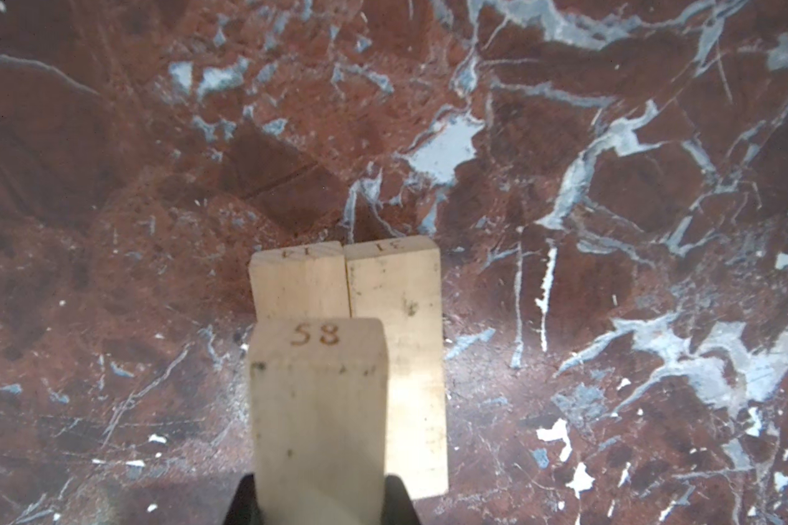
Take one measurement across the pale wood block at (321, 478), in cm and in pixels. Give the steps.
True size ≈ 2.4 cm
Edge pixels: (255, 478), (384, 478)
Size in pixels = 384 − 255 = 129 px
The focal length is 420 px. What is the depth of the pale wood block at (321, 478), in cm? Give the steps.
Distance = focal length × true size / size in pixels = 420 × 2.4 / 129 = 7.8 cm
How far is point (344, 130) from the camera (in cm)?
11.3
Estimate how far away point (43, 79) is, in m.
0.104
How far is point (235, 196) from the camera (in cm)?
11.5
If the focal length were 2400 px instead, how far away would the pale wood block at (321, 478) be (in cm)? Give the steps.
Distance = focal length × true size / size in pixels = 2400 × 2.4 / 129 = 44.7 cm
